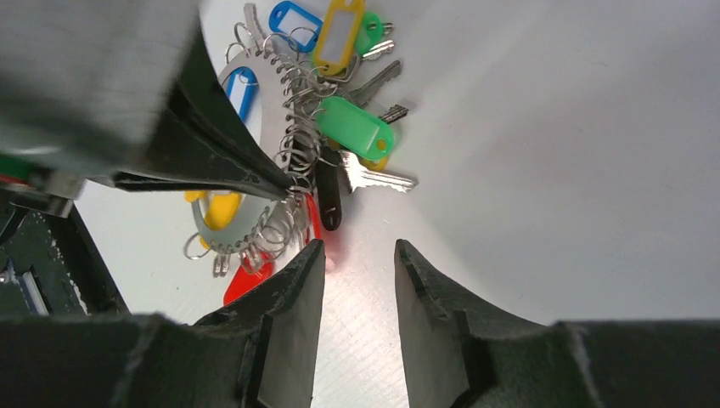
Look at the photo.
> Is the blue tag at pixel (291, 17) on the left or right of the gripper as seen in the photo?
left
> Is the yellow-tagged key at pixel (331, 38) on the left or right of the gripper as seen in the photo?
left
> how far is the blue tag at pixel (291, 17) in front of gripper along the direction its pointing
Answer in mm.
158
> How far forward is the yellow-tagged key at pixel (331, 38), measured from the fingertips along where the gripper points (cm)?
13
